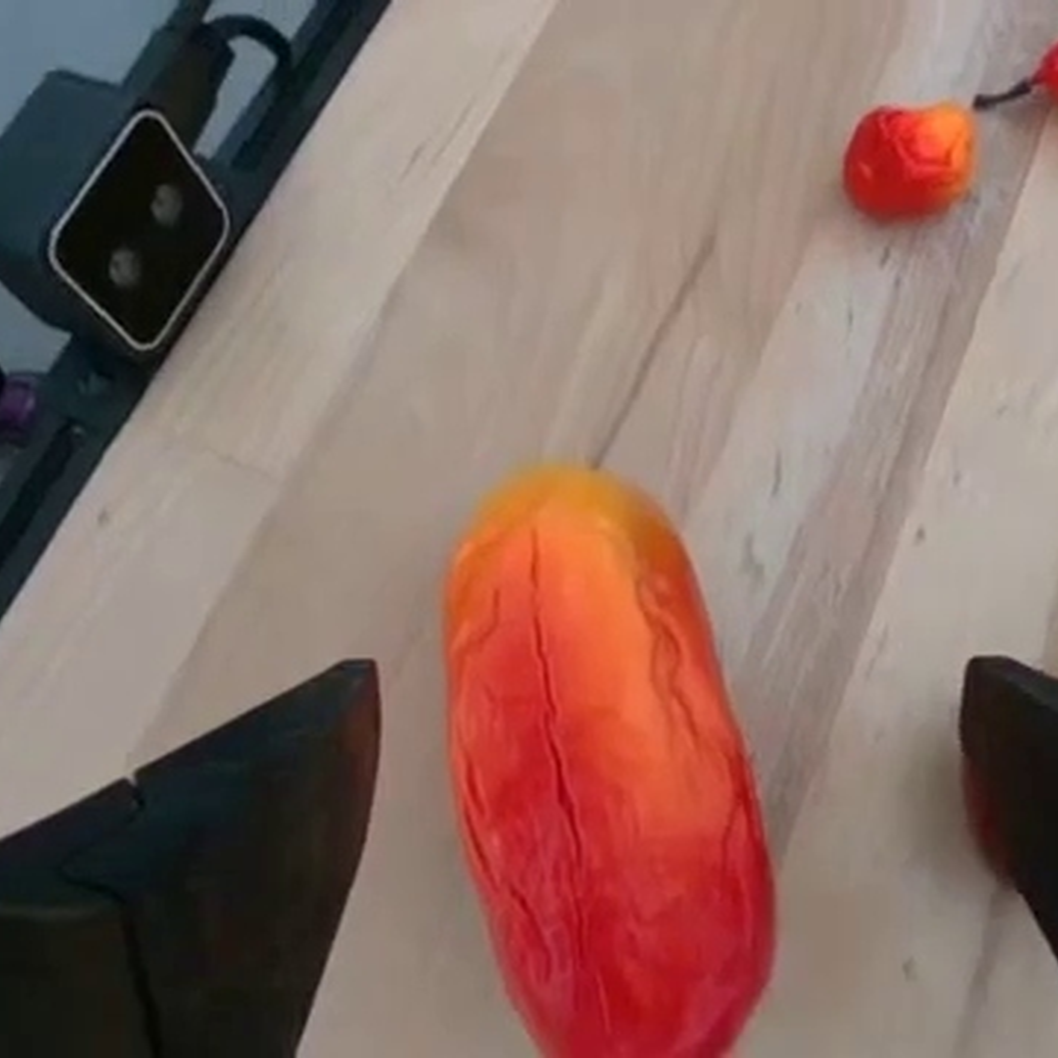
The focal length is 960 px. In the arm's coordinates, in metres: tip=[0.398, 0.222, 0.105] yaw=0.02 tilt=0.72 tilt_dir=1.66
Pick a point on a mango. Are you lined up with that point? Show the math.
Mango: pixel (603, 768)
Where the gripper would land if it went straight down: (660, 758)
Offset right in the picture ≈ -0.010 m
Offset up in the picture ≈ -0.002 m
Picture right, in the arm's axes = (cos(yaw), sin(yaw)) = (cos(0.02), sin(0.02)) = (1.000, 0.020)
Picture up, in the arm's axes = (-sin(yaw), cos(yaw)) = (-0.020, 1.000)
Move = offset right · picture right + offset up · picture up = -0.010 · (1.000, 0.020) + (-0.002) · (-0.020, 1.000) = (-0.010, -0.002) m
New position = tip + move = (0.398, 0.222) + (-0.010, -0.002) = (0.388, 0.220) m
Distance to move = √((-0.010)² + (-0.002)²) = 0.010 m
Lined up (within 0.02 m)? 0.010 < 0.02, so yes
